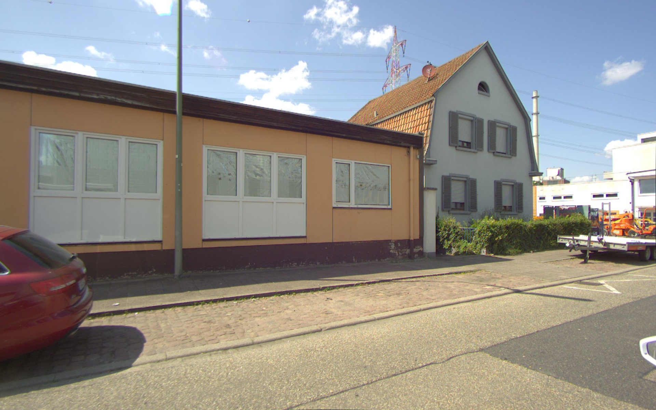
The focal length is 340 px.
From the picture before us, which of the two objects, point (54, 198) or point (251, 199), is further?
point (251, 199)

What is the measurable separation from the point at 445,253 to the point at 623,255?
22.5 ft

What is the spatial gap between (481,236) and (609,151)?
5754cm

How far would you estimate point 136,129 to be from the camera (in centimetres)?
726

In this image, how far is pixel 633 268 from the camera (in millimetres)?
10014

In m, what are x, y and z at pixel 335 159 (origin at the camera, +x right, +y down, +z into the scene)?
(0.14, -1.39, 10.05)

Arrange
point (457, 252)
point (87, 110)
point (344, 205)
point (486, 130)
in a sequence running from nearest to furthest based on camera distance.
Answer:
point (87, 110) < point (344, 205) < point (457, 252) < point (486, 130)

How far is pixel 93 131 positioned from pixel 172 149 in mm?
1491

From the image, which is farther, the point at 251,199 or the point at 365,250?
the point at 365,250

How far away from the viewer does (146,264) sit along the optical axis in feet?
24.1

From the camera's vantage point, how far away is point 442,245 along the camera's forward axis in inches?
590

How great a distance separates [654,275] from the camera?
8.68m

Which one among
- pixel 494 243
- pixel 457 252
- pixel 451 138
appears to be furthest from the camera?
pixel 451 138

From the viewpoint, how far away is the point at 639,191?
3421cm

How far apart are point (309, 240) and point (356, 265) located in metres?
1.50

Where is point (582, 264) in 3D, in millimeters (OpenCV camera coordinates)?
(7707, 1672, 10277)

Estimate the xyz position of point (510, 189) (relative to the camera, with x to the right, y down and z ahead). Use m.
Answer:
(10.41, -1.02, 19.42)

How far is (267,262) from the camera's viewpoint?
878cm

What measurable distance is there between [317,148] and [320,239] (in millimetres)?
2510

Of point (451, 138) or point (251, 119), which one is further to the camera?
point (451, 138)

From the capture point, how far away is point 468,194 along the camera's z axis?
1737 centimetres

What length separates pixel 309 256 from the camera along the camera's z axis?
371 inches

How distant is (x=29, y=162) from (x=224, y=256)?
4.14m
